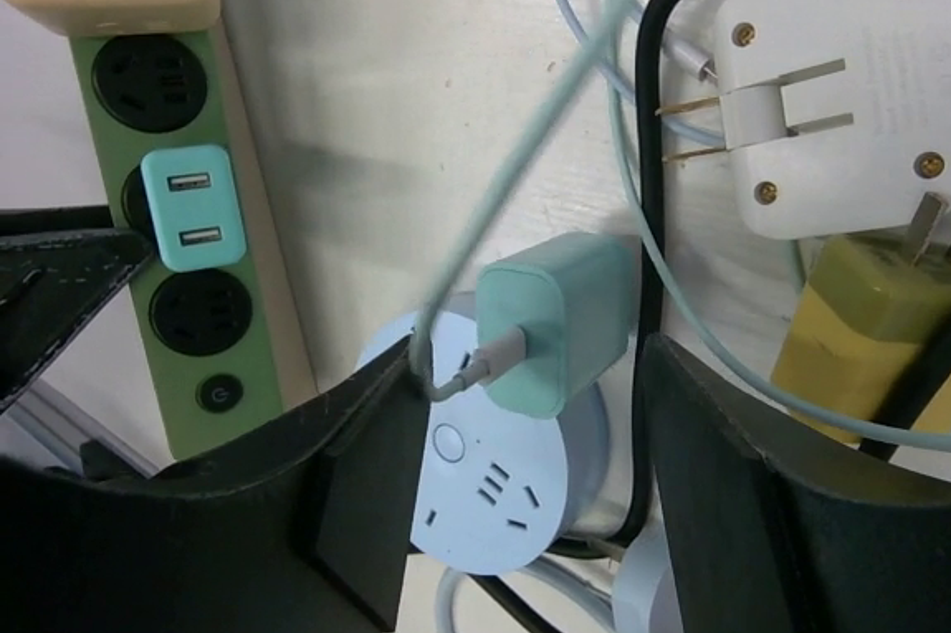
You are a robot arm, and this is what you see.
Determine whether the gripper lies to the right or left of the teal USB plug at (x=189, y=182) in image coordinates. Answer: right
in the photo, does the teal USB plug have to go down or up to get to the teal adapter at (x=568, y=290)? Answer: down
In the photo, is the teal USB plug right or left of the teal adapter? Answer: left
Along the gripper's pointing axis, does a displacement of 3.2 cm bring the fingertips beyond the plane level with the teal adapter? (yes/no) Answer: yes
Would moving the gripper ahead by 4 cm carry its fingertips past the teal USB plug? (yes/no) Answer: no
